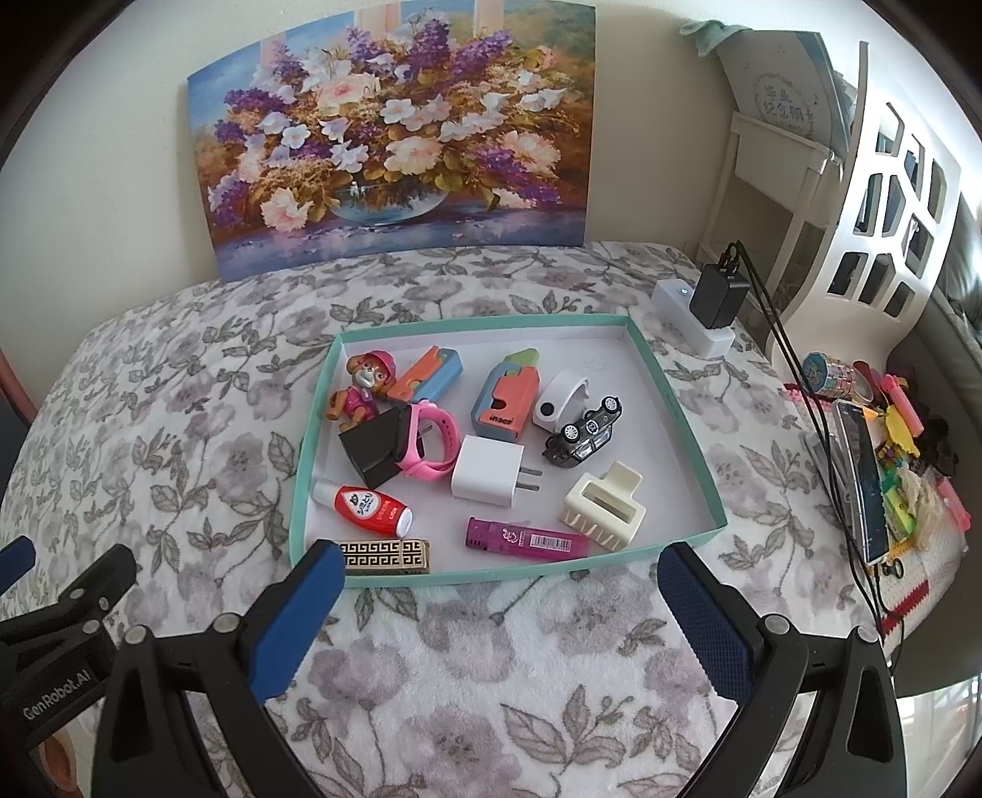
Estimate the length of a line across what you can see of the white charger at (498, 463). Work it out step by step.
Actual size ≈ 4.4 cm
Edge pixels: (491, 503), (503, 441)
Apparent size = sqrt((503 - 491)^2 + (503 - 441)^2) = 63 px
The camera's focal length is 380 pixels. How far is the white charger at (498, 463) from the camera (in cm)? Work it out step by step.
Distance from the camera = focal length * actual size / apparent size = 380 * 4.4 / 63 = 26.5 cm
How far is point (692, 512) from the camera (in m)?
0.261
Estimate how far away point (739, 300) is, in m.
0.329
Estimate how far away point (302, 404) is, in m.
0.322
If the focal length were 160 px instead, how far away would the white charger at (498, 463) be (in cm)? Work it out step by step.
Distance from the camera = focal length * actual size / apparent size = 160 * 4.4 / 63 = 11.2 cm
